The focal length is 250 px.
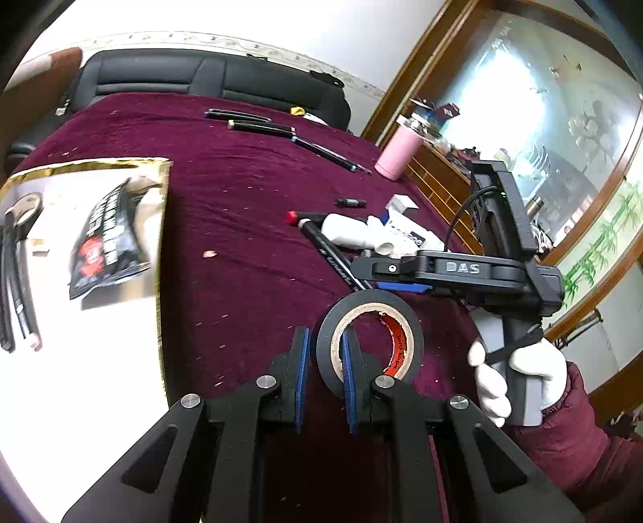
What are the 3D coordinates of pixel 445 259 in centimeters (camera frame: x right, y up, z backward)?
(7.6, 0.8, -14.0)

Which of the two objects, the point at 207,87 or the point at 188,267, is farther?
the point at 207,87

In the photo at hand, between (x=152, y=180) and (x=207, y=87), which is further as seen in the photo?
(x=207, y=87)

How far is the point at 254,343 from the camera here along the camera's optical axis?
0.172 meters

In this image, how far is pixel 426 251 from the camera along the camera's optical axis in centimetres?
14.5

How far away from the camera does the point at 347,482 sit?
0.126m

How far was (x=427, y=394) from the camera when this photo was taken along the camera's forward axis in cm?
20.5

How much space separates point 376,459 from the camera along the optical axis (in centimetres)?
14.5

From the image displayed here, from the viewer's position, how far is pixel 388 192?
50.5 centimetres

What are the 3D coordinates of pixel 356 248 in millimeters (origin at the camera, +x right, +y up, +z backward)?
(40, 28, -291)

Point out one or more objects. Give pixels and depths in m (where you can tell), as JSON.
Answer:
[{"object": "pink tumbler", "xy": [398, 153], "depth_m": 0.523}, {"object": "black packet", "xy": [109, 237]}, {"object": "white gold-edged tray", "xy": [89, 258]}, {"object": "maroon tablecloth", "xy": [241, 209], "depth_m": 0.261}, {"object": "small black marker", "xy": [351, 201], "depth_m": 0.367}, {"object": "black tape roll", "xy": [372, 306], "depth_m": 0.125}]

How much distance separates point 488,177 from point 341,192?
10.74 inches

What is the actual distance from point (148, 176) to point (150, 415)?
199 millimetres

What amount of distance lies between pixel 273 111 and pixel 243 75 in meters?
0.865

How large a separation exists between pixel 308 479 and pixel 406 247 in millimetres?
278

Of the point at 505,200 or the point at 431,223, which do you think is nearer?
the point at 505,200

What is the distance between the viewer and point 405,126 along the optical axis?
18.99 inches

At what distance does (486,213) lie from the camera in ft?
0.487
